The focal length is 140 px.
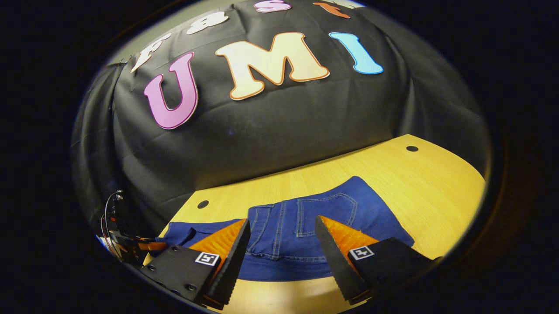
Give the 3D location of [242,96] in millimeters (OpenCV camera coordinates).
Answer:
(-127, -247, 414)

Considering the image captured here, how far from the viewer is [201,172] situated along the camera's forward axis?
0.554m

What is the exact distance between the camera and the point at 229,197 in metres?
0.510

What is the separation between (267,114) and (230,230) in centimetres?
43.0

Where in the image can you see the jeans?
(284,244)

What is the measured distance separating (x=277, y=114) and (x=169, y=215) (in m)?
0.863

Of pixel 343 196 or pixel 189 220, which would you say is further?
pixel 189 220

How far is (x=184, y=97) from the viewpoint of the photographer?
0.381 m

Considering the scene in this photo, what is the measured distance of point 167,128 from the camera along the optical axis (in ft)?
1.395

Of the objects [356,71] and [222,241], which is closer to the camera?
[222,241]

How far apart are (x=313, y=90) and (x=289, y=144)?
0.801 feet

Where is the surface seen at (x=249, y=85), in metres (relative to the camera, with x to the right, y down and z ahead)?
(-0.105, -0.288, 0.399)

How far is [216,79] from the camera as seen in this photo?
0.378 meters

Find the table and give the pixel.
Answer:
[415, 183]

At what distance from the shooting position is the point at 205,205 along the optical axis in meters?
0.496

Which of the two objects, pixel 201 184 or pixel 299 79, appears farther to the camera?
pixel 201 184

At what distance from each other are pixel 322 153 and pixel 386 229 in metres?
0.421

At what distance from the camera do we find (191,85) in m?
0.366

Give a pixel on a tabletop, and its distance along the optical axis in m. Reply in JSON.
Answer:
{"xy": [203, 204], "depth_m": 0.510}

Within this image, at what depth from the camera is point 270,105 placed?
1.444ft
